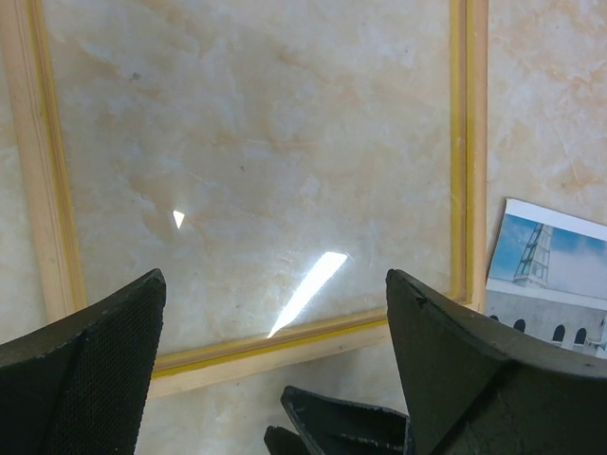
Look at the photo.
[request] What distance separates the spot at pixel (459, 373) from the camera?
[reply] Roughly 9.2 centimetres.
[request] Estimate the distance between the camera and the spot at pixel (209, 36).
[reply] Looks like 26.4 centimetres.
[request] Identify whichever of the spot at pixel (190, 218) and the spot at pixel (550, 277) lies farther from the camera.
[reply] It's the spot at pixel (550, 277).
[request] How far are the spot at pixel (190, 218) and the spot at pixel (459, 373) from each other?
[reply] approx 21.7 centimetres
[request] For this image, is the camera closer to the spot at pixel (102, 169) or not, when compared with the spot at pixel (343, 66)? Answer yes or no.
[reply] yes
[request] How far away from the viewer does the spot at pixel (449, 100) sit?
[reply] It's 34.8 centimetres away.
